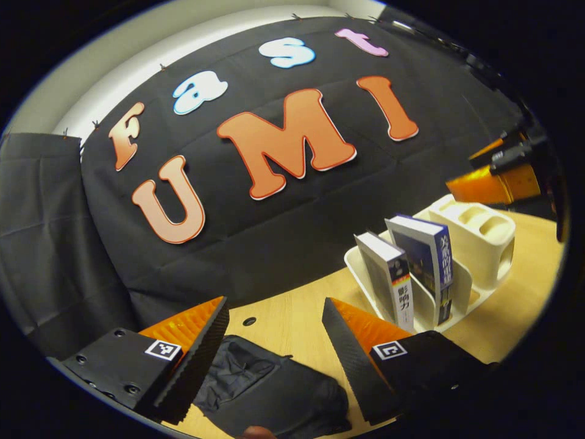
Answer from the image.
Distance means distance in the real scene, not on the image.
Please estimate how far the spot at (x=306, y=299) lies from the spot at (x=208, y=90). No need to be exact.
roughly 92cm
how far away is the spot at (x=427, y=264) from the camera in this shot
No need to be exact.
roughly 27cm
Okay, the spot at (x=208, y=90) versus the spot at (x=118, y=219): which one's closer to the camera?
the spot at (x=208, y=90)
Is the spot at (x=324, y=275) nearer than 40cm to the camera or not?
no
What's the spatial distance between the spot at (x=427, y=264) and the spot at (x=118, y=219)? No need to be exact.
roughly 109cm
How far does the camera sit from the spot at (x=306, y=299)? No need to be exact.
roughly 63cm
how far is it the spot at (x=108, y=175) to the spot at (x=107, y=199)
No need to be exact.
roughly 14cm
